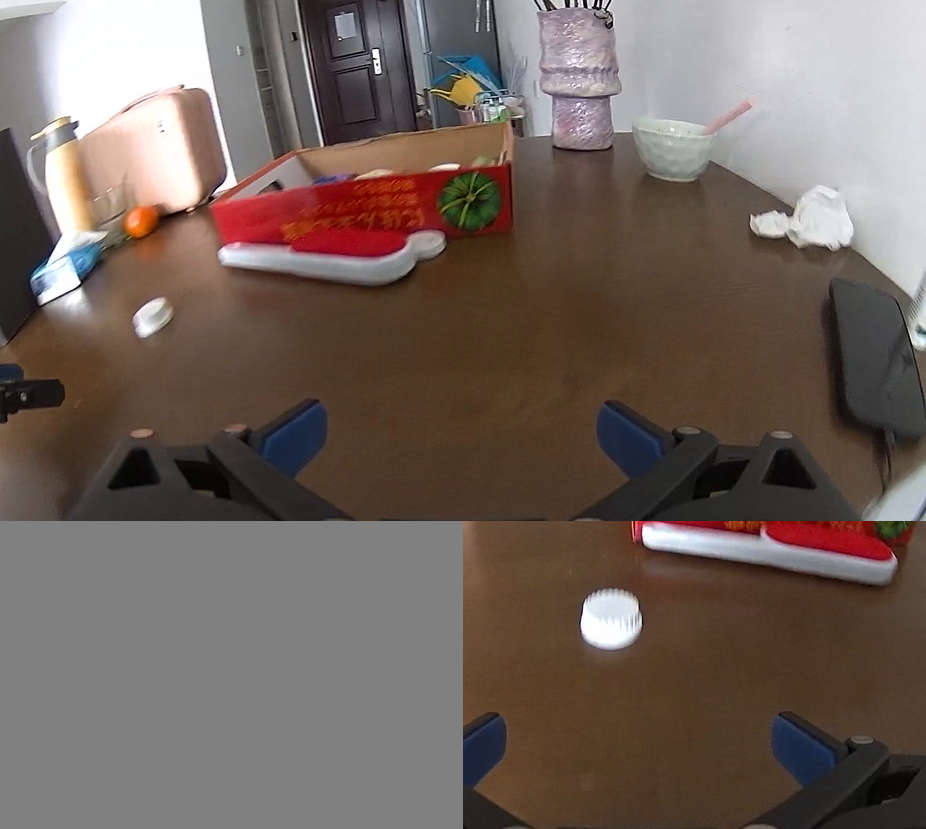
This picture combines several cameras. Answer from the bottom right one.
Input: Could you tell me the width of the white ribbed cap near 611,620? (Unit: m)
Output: 0.041
